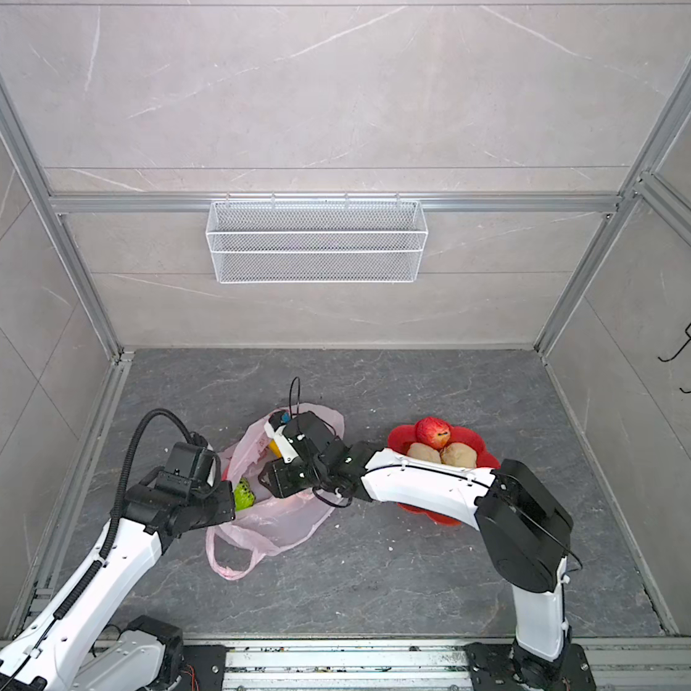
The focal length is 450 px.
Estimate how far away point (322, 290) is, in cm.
113.6
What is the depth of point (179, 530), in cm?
57.7
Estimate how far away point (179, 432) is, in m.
0.71
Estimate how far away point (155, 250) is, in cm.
104.0
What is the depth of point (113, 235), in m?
1.01
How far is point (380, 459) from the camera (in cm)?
64.2
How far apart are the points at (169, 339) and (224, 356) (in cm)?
16.8
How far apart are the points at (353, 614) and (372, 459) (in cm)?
34.5
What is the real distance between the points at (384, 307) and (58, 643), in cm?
97.1
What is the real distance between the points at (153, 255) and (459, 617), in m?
0.99
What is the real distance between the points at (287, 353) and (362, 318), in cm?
22.2
